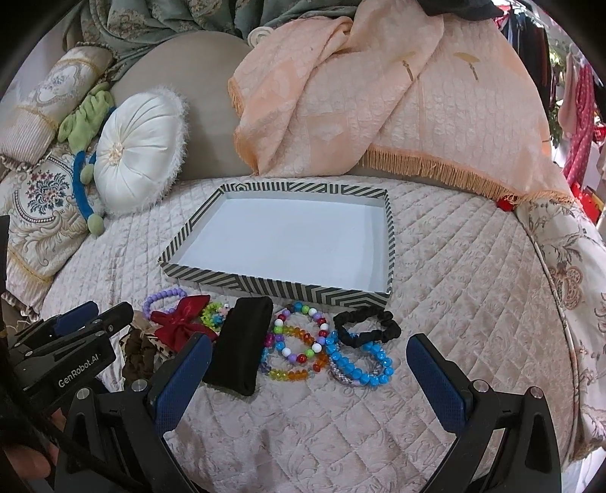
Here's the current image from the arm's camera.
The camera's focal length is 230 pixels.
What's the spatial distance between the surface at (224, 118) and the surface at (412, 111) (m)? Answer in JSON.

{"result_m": 0.454}

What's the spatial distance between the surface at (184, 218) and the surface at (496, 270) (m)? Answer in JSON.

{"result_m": 0.603}

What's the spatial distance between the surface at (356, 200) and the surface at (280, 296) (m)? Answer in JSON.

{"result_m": 0.233}

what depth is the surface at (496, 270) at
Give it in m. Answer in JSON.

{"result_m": 0.277}

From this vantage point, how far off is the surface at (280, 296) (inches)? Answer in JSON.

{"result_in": 11.1}

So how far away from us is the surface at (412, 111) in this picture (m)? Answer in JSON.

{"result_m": 0.350}

